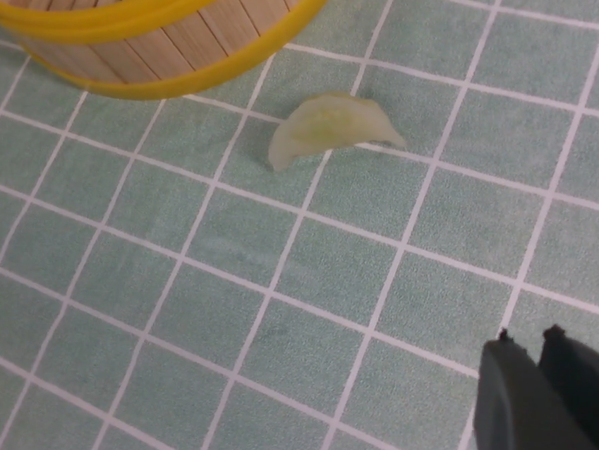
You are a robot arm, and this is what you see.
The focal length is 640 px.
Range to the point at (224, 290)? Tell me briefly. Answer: 294 millimeters.
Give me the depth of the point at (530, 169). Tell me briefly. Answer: 274 millimeters.
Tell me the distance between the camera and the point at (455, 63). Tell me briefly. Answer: Somewhere near 298 millimeters.
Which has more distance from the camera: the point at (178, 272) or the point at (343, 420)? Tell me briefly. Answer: The point at (178, 272), I'd say.
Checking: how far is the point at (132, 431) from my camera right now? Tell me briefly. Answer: The point at (132, 431) sits about 286 millimeters away.
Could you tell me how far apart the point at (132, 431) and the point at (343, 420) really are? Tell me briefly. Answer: They're about 97 millimeters apart.
